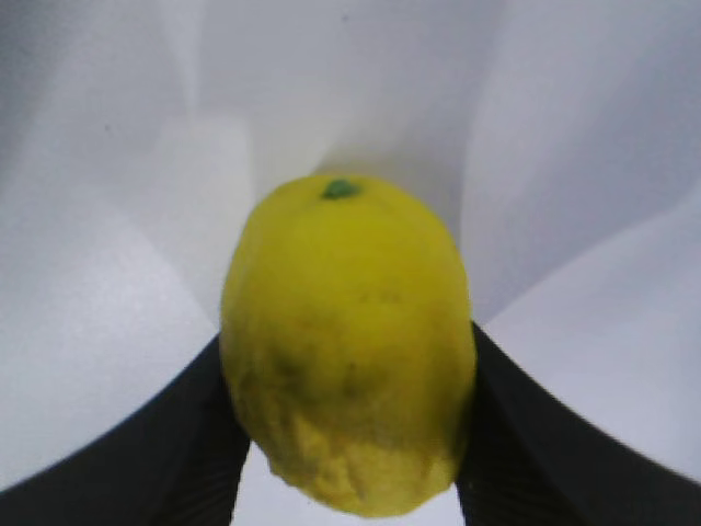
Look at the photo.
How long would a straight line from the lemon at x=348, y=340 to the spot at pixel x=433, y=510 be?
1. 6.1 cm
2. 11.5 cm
2
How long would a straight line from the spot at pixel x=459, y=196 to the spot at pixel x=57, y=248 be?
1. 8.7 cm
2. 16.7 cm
1
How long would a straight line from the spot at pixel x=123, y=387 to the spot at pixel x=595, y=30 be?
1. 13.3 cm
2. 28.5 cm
1
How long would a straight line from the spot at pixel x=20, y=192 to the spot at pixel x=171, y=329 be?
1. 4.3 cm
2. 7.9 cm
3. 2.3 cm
1
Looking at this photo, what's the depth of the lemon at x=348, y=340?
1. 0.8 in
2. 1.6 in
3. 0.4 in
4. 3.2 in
4
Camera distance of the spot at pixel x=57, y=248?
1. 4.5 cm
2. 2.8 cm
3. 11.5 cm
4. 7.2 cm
3
